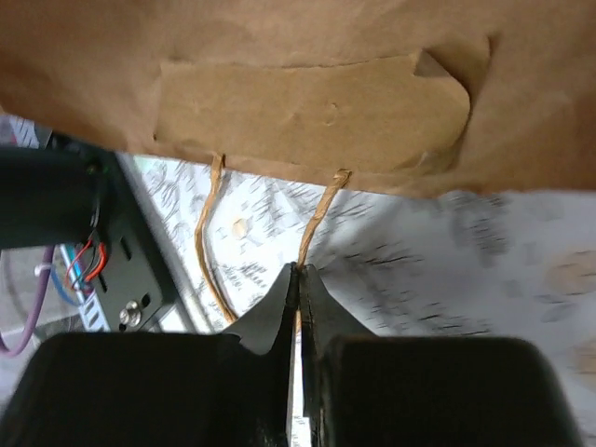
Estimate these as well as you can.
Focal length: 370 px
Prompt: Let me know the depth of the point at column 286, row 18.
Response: 14.3 centimetres

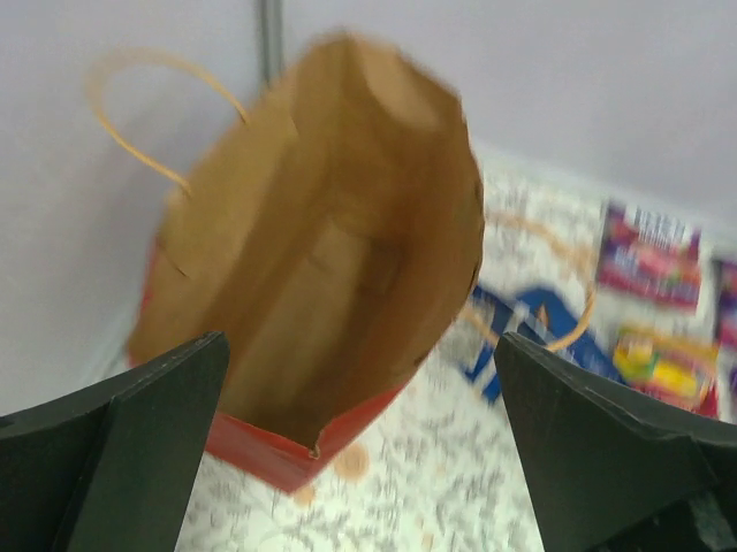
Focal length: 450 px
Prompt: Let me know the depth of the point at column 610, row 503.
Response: 8.0 centimetres

